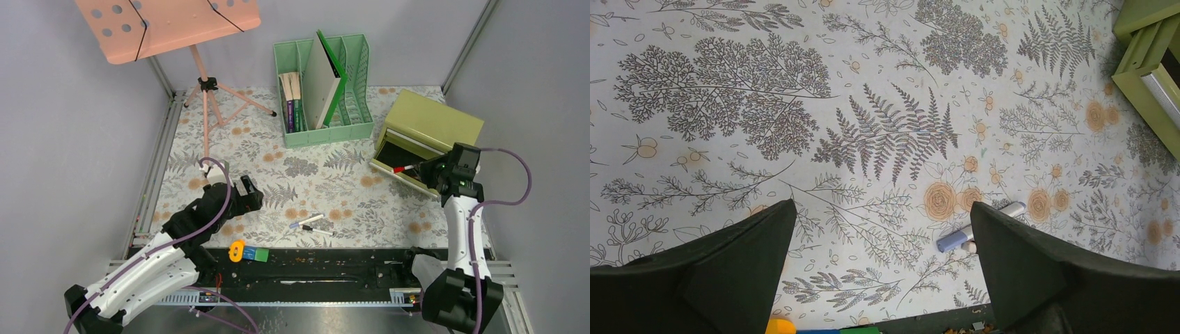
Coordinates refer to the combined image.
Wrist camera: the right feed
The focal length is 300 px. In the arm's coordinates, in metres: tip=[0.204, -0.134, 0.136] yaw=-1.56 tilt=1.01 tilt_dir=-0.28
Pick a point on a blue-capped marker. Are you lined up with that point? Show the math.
Blue-capped marker: pixel (953, 241)
Spot straight below the gripper: (825, 202)
Error right in the image ≈ 0.129 m
Error up in the image ≈ -0.040 m
Image right, in the arm's axes = (cos(yaw), sin(yaw)) = (cos(-1.56), sin(-1.56)) = (0.011, -1.000)
Image up, in the arm's axes = (-sin(yaw), cos(yaw)) = (1.000, 0.011)
Move = error right · image right + error up · image up = 0.129 · (0.011, -1.000) + (-0.040) · (1.000, 0.011) = (-0.039, -0.129) m
Target = tip + move = (0.204, -0.134) + (-0.039, -0.129) = (0.165, -0.263) m
Distance to move = √((-0.039)² + (-0.129)²) = 0.135 m
Lined up (within 0.02 m)? 0.135 ≥ 0.02, so no
